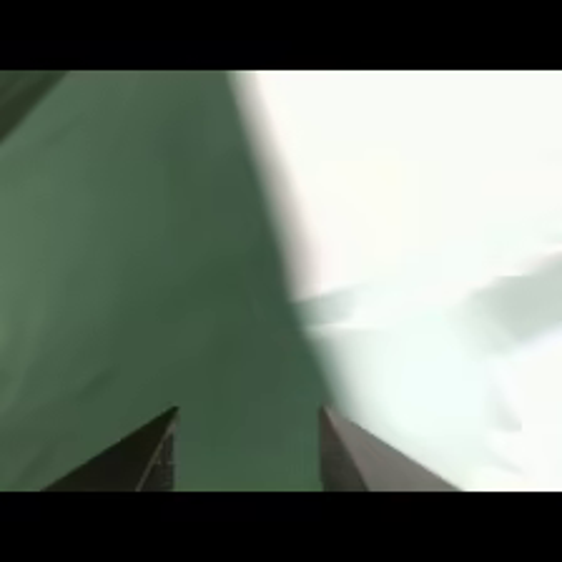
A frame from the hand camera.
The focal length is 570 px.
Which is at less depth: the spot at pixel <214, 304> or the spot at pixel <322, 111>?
The spot at pixel <322, 111> is nearer.

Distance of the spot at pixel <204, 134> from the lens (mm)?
317 mm.

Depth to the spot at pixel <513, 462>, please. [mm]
About 246 mm.

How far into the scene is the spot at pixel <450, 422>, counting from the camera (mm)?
The camera is 258 mm from the spot at pixel <450, 422>.

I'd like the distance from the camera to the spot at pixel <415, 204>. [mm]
Roughly 252 mm from the viewpoint.

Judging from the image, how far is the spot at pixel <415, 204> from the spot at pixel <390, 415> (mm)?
Close to 98 mm.

